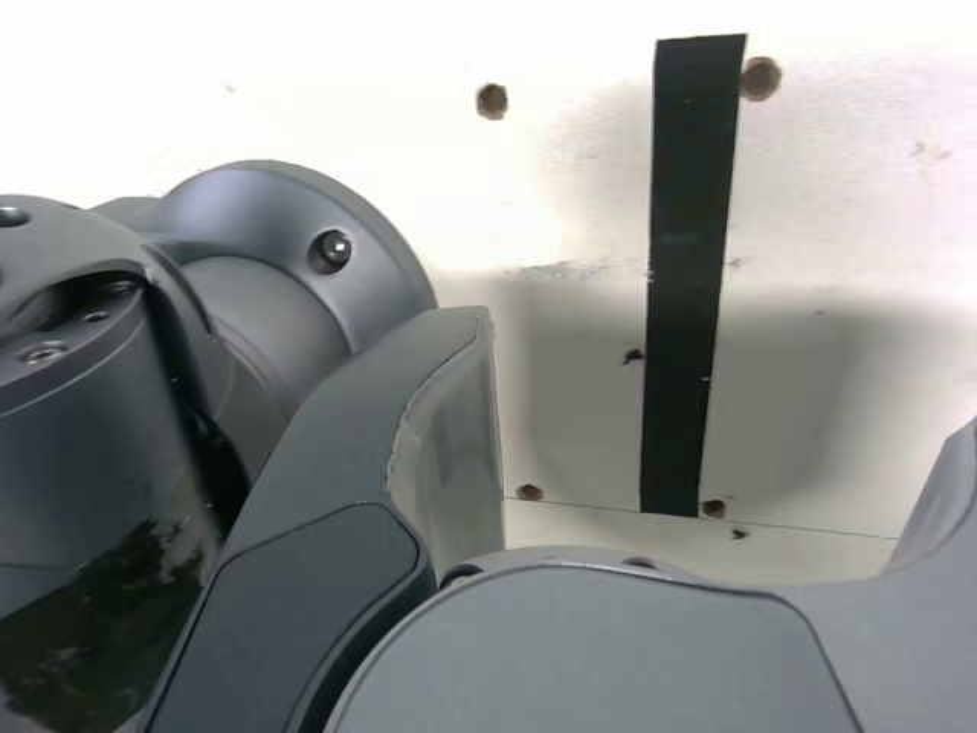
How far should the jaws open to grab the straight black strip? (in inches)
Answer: Approximately 0.8 inches.
